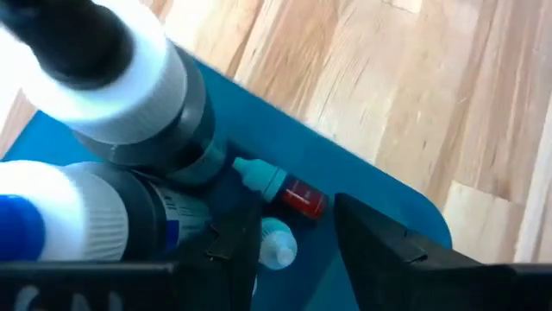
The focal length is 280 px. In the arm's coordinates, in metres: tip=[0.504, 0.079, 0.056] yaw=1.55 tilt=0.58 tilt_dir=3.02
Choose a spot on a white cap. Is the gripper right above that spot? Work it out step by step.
White cap: pixel (278, 242)
Going straight down, the gripper lands at: (299, 208)
Gap right in the picture: about -0.010 m
Gap up in the picture: about -0.013 m
Picture right, in the arm's axes = (cos(yaw), sin(yaw)) = (cos(1.55), sin(1.55)) = (0.021, 1.000)
Picture up, in the arm's axes = (-sin(yaw), cos(yaw)) = (-1.000, 0.021)
Move = gap right * picture right + gap up * picture up = -0.010 * (0.021, 1.000) + (-0.013) * (-1.000, 0.021) = (0.013, -0.010) m
Target = tip + move = (0.504, 0.079) + (0.013, -0.010) = (0.517, 0.069) m
Distance to move = sqrt(0.013^2 + (-0.010)^2) = 0.016 m
Lined up (within 0.02 m)? 0.016 < 0.02, so yes
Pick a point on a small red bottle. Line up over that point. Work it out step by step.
Small red bottle: pixel (285, 190)
Going straight down, the gripper lands at: (299, 208)
Gap right in the picture: about -0.006 m
Gap up in the picture: about 0.008 m
Picture right, in the arm's axes = (cos(yaw), sin(yaw)) = (cos(1.55), sin(1.55)) = (0.021, 1.000)
Picture up, in the arm's axes = (-sin(yaw), cos(yaw)) = (-1.000, 0.021)
Move = gap right * picture right + gap up * picture up = -0.006 * (0.021, 1.000) + 0.008 * (-1.000, 0.021) = (-0.008, -0.006) m
Target = tip + move = (0.504, 0.079) + (-0.008, -0.006) = (0.496, 0.073) m
Distance to move = sqrt((-0.008)^2 + (-0.006)^2) = 0.010 m
Lined up before the move (within 0.02 m)? 0.010 < 0.02, so yes
